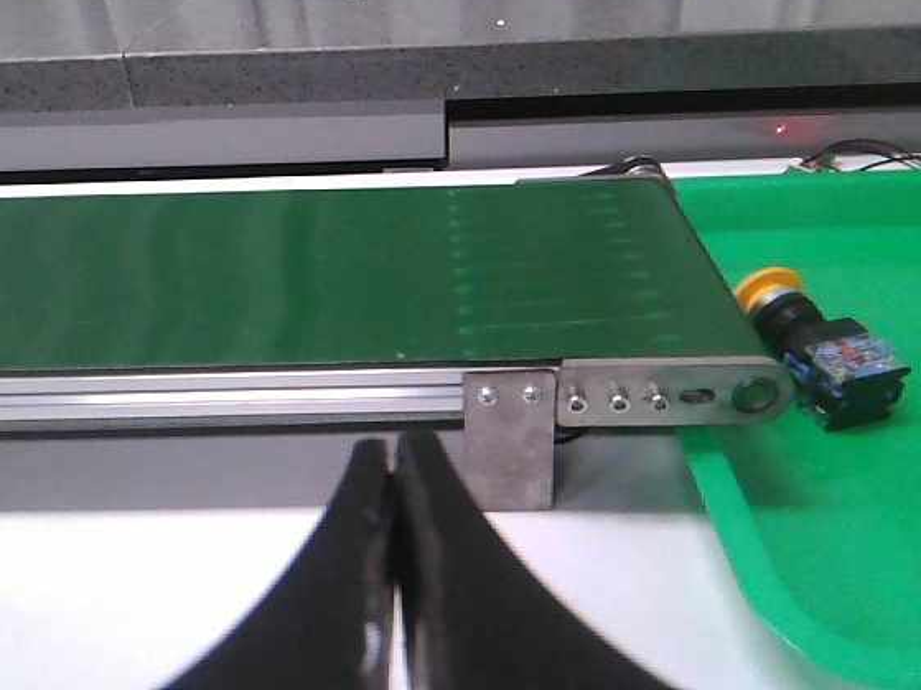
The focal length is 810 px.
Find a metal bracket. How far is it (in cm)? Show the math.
Position in the image: (509, 405)
Opposite edges: (465, 439), (552, 439)
Size in pixels = 552 - 465 = 87 px
Physical size: about 3.2 cm
Depth = focal length * physical size / size in pixels = 810 * 3.2 / 87 = 29.8 cm
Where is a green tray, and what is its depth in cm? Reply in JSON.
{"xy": [813, 508], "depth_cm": 31.2}
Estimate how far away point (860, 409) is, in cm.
34.2
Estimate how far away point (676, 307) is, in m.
0.31
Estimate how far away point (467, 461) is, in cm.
31.3
